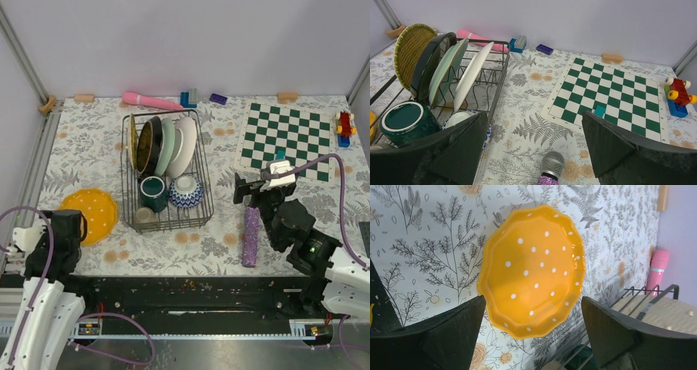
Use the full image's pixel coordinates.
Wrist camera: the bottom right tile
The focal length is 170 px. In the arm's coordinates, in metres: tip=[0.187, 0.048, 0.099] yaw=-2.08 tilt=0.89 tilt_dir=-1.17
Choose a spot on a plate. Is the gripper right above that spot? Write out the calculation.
Plate: at (532, 266)
Where the gripper would land: (494, 283)
Offset right in the image: about 0.061 m
Offset up in the image: about 0.017 m
Image right, in the arm's axes = (cos(yaw), sin(yaw)) = (cos(-2.08), sin(-2.08)) = (-0.487, -0.873)
Image up, in the arm's axes = (-sin(yaw), cos(yaw)) = (0.873, -0.487)
Move = offset right * image right + offset up * image up = 0.061 * (-0.487, -0.873) + 0.017 * (0.873, -0.487) = (-0.015, -0.062) m
New position = tip + move = (0.187, 0.048) + (-0.015, -0.062) = (0.172, -0.014) m
Length of the move = sqrt((-0.015)^2 + (-0.062)^2) = 0.064 m
Lined up (within 0.02 m)? 0.064 >= 0.02, so no
